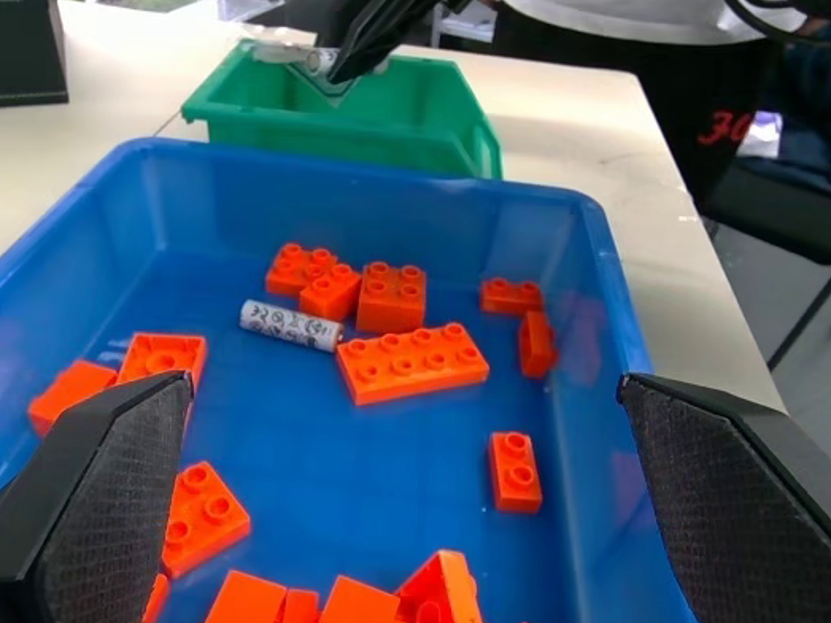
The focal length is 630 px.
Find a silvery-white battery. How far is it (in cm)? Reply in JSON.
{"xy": [294, 326], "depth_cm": 27.8}
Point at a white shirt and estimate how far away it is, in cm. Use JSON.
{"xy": [652, 0], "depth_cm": 80.0}
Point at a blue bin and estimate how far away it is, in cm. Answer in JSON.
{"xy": [164, 239], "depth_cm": 33.0}
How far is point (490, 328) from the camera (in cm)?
30.4
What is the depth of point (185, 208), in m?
0.32
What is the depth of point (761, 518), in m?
0.07
